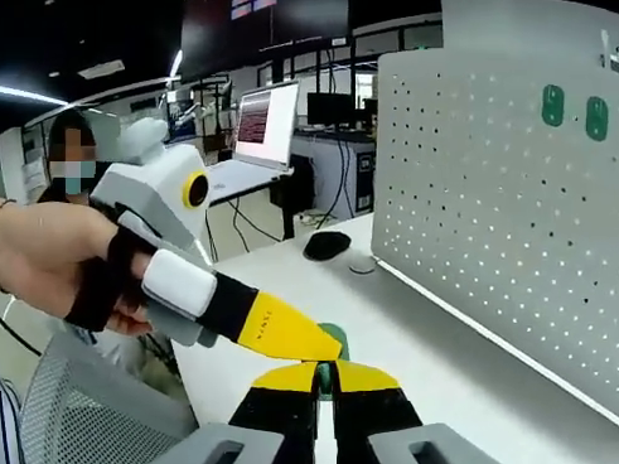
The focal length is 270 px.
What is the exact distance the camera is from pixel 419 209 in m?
0.374

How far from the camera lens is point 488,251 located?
0.283 m

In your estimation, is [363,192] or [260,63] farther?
[363,192]

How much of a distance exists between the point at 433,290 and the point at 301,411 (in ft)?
1.241

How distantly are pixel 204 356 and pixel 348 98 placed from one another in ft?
10.032

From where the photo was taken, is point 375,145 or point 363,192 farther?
point 363,192

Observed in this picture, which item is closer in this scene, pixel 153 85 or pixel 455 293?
pixel 455 293

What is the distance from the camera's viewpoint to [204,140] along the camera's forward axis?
415.6cm

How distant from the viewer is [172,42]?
133.77 inches

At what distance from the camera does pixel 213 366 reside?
0.968ft

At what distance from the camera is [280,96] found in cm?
65.7

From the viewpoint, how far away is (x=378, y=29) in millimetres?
3110

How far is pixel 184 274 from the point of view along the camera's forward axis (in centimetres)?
10.5

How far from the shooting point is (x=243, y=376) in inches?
11.15

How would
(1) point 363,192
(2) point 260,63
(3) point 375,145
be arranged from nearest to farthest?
1. (2) point 260,63
2. (3) point 375,145
3. (1) point 363,192

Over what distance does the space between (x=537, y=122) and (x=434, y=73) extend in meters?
0.152

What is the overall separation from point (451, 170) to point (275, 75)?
62.7 cm

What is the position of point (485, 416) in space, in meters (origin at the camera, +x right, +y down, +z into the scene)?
(0.195, 0.207, 0.194)

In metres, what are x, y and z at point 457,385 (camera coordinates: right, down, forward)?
(0.174, 0.183, 0.243)

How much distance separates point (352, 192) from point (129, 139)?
2314 millimetres

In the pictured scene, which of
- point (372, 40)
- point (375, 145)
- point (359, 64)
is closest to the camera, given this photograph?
point (375, 145)

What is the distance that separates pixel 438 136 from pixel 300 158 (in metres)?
2.429

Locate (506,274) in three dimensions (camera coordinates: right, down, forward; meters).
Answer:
(0.245, 0.052, 0.264)
